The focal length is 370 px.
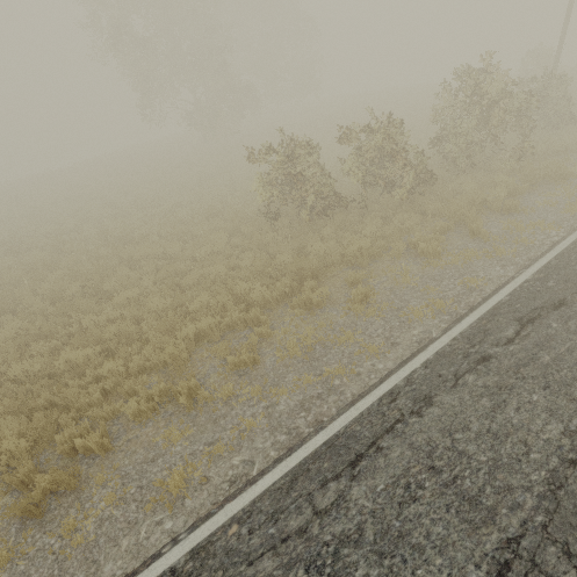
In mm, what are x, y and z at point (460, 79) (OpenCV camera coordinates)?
(6060, -7283, 13050)

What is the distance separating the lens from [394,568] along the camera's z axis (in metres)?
3.32

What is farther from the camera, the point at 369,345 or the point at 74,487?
the point at 369,345

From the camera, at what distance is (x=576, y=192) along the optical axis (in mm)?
10126

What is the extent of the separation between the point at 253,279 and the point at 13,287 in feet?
30.0

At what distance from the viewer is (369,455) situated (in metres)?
4.44

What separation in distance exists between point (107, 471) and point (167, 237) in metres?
9.95

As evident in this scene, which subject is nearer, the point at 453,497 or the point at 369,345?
the point at 453,497

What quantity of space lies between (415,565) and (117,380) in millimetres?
6111

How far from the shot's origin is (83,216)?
18.9m

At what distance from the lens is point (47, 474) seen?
5419 mm

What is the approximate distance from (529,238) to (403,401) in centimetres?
602

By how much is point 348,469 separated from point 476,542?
1.49 meters

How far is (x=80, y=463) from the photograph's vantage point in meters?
5.68

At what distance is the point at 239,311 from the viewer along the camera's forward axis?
27.0ft

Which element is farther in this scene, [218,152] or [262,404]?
[218,152]

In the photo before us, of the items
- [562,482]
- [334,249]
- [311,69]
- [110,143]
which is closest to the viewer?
[562,482]

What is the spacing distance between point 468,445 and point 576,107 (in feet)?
67.1

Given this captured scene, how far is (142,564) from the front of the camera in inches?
161

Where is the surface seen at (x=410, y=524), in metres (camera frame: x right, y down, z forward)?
(1.26, 2.42, 3.62)

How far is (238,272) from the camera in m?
10.2

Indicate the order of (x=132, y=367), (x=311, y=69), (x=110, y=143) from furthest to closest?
(x=110, y=143), (x=311, y=69), (x=132, y=367)
